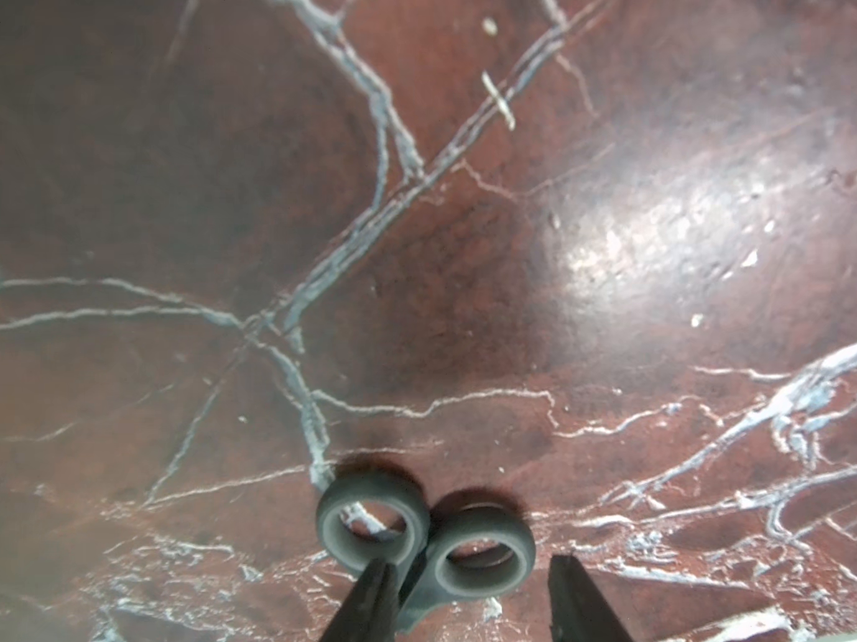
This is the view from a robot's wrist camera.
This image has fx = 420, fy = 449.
Input: image from the wrist: is it up or down to get on the blue-handled scissors at pixel (437, 578)
a) down
b) up
Output: a
Input: From the wrist camera, does the blue-handled scissors at pixel (437, 578) show up left or right of the gripper?
a) left
b) right
Output: a
Input: Along the line the hand is pointing, how far ahead of the fingertips does the blue-handled scissors at pixel (437, 578) lie?
a) 4 inches
b) 8 inches
c) 2 inches
d) 1 inch
Output: d
